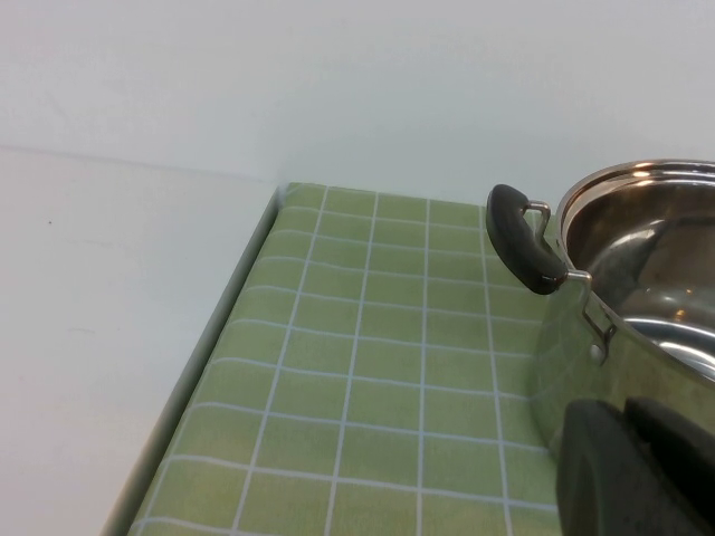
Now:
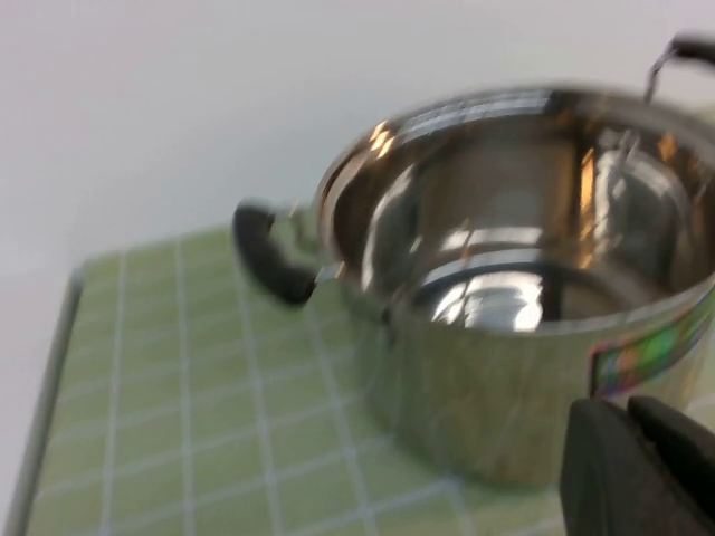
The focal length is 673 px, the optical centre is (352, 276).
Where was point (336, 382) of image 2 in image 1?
[498, 380]
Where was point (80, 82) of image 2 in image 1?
[362, 25]
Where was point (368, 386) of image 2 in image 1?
[538, 395]
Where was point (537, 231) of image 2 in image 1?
out of view
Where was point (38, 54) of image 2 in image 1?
out of view
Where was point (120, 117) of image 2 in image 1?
[380, 69]
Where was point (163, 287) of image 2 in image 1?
[356, 234]
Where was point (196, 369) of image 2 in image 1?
[369, 316]
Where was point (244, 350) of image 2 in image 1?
[416, 317]
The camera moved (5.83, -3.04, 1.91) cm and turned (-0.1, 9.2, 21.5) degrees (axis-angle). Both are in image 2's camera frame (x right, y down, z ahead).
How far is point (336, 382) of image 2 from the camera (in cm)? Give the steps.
In image 1: (498, 380)
Lens distortion: small
Corrected for the turn = (498, 380) rotated by (0.1, -9.2, -21.5) degrees = (417, 337)
Disparity in x = 417 − 336 = 81 px
Pixels from centre = 417 − 352 = 65 px
Depth = (focal length × move right − pixels from centre × move ahead) ÷ disparity = (673 × 5.83 − 65 × 1.91) ÷ 81 = (3923.59 − 124.15) ÷ 81 = 3799.44 ÷ 81 = 46.9 cm
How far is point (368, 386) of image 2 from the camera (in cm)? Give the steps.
In image 1: (538, 395)
Lens distortion: small
Corrected for the turn = (538, 395) rotated by (0.1, -9.2, -21.5) degrees = (457, 336)
Disparity in x = 457 − 368 = 89 px
Pixels from centre = 457 − 352 = 105 px
Depth = (focal length × move right − pixels from centre × move ahead) ÷ disparity = (673 × 5.83 − 105 × 1.91) ÷ 89 = (3923.59 − 200.55) ÷ 89 = 3723.04 ÷ 89 = 41.8 cm
